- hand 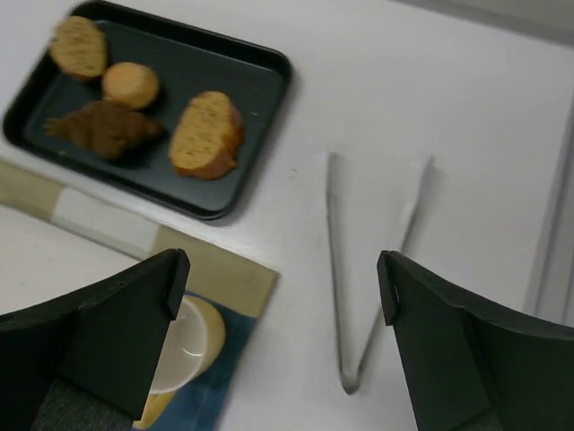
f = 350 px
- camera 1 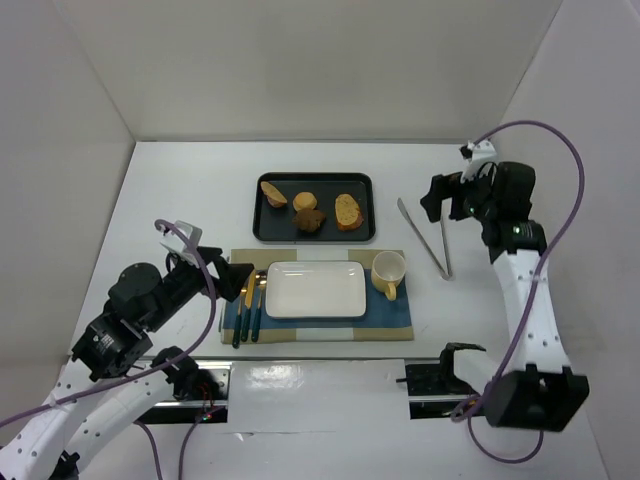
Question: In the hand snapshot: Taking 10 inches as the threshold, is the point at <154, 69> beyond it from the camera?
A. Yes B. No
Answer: A.

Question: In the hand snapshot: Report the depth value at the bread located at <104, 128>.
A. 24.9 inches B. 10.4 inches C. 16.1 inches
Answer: C.

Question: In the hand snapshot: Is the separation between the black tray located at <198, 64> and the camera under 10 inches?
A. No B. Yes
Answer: A.

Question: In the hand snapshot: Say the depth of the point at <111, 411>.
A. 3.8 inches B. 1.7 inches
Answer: A.

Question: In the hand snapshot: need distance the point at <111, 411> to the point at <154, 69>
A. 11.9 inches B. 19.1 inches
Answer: B.

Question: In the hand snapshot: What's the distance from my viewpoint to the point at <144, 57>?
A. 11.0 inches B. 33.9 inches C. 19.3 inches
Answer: C.

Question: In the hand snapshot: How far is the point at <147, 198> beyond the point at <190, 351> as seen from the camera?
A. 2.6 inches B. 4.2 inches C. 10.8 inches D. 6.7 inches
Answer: B.

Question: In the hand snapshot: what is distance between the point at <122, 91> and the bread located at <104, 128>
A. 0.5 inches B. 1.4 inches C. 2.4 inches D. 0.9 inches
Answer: C.

